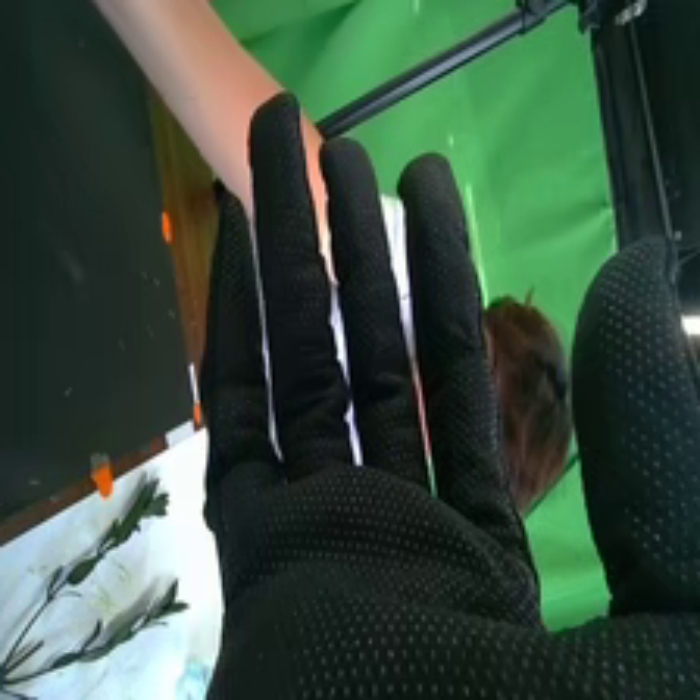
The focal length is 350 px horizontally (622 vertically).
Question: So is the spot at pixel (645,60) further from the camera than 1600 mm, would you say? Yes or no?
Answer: Yes.

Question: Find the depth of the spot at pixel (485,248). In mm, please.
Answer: 1510 mm.

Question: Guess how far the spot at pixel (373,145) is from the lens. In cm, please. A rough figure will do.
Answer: 150 cm.

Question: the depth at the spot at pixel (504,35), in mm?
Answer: 503 mm.

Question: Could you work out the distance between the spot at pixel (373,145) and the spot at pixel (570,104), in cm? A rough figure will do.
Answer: 83 cm.

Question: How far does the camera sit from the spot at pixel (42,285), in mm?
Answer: 224 mm.

